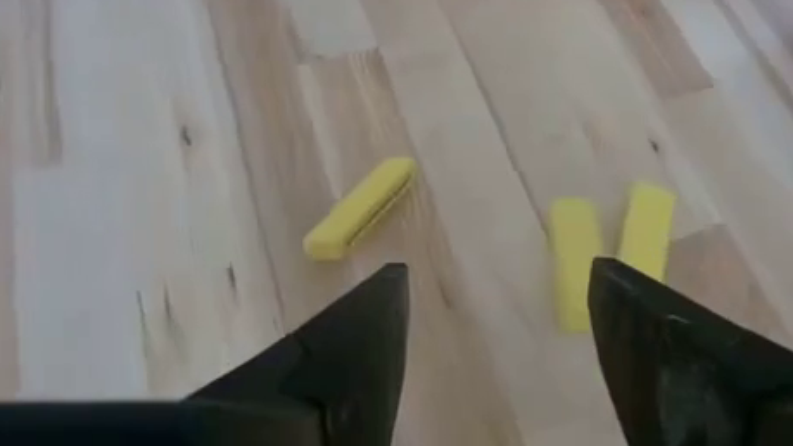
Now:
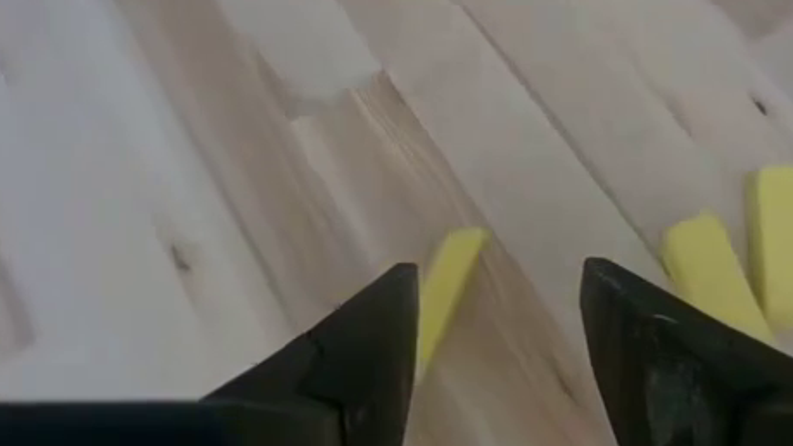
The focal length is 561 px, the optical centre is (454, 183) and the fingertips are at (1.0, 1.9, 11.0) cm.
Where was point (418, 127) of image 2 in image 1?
[390, 91]
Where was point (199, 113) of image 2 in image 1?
[232, 43]
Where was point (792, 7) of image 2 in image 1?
[697, 84]
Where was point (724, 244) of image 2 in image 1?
[591, 221]
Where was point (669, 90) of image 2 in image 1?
[587, 117]
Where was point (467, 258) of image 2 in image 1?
[397, 181]
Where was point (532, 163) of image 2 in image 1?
[468, 137]
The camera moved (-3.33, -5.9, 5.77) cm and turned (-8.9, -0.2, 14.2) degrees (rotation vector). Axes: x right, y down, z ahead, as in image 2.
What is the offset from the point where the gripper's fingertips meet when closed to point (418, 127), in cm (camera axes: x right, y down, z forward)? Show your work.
Same point in image 1: (390, 91)
Lens distortion: small
With the camera's turn undone = (390, 91) rotated by (8.9, 0.2, -14.2) degrees = (357, 19)
Shift in y = 19 − 127 = -108 px
Pixels from centre = 19 − 183 = -164 px
Depth = (focal length × move down − pixels from centre × move ahead) ÷ shift = (561 × (-5.9) − (-164) × 5.77) ÷ (-108) = (-3309.9 − (-946.28)) ÷ (-108) = -2363.62 ÷ (-108) = 21.9 cm
Right of the camera = (x − centre x) × depth ÷ focal length = (418 − 454) × 21.9 ÷ 561 = -1.4 cm
Down from the camera = (y − centre y) × depth ÷ focal length = (127 − 183) × 21.9 ÷ 561 = -2.2 cm
Offset = (right, down, depth) − fingertips = (-1.4, -2.2, 21.9) − (1.0, 1.9, 11.0) = (-2.4, -4.1, 10.9) cm
Between the fingers? no
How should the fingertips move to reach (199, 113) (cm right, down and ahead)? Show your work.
Same point in image 1: (232, 43)
Lens distortion: small
With the camera's turn undone = (232, 43) rotated by (8.9, 0.2, -14.2) degrees = (185, 10)
Shift in y = 10 − 113 = -103 px
Pixels from centre = 10 − 183 = -173 px
Depth = (focal length × move down − pixels from centre × move ahead) ÷ shift = (561 × (-5.9) − (-173) × 5.77) ÷ (-103) = (-3309.9 − (-998.21)) ÷ (-103) = -2311.69 ÷ (-103) = 22.4 cm
Right of the camera = (x − centre x) × depth ÷ focal length = (199 − 454) × 22.4 ÷ 561 = -10.2 cm
Down from the camera = (y − centre y) × depth ÷ focal length = (113 − 183) × 22.4 ÷ 561 = -2.8 cm
Offset = (right, down, depth) − fingertips = (-10.2, -2.8, 22.4) − (1.0, 1.9, 11.0) = (-11.2, -4.7, 11.4) cm
Between the fingers? no
